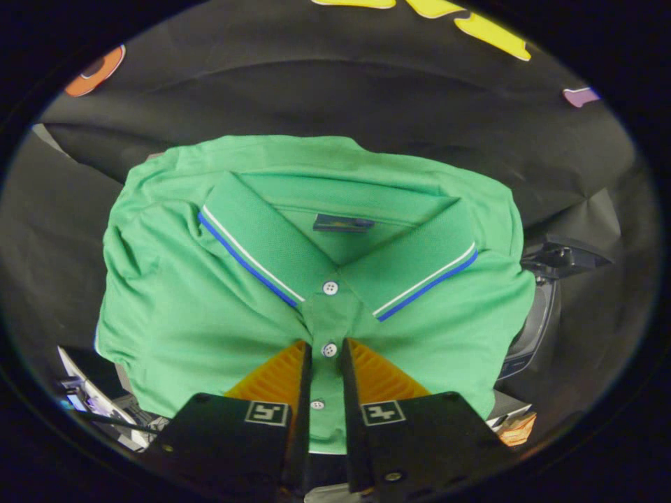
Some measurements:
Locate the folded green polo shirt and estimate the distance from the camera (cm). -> (192, 307), 15 centimeters
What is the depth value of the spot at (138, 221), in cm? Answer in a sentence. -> The spot at (138, 221) has a depth from the camera of 16 centimeters.
